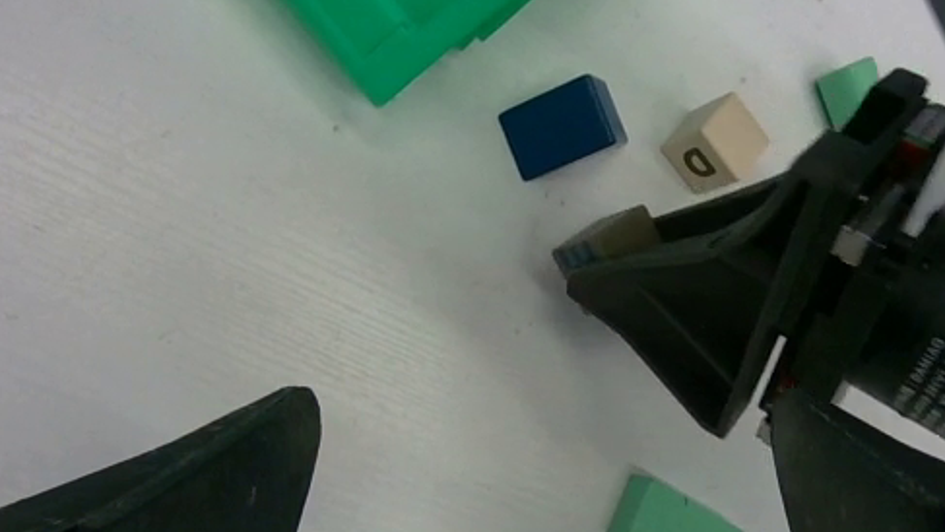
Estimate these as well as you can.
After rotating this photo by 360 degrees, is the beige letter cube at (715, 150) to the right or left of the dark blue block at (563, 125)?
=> Right
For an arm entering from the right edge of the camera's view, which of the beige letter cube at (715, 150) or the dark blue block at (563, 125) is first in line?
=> The beige letter cube
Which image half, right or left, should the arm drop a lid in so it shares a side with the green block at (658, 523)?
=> Right
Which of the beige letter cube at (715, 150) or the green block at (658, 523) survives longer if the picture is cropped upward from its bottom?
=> The beige letter cube
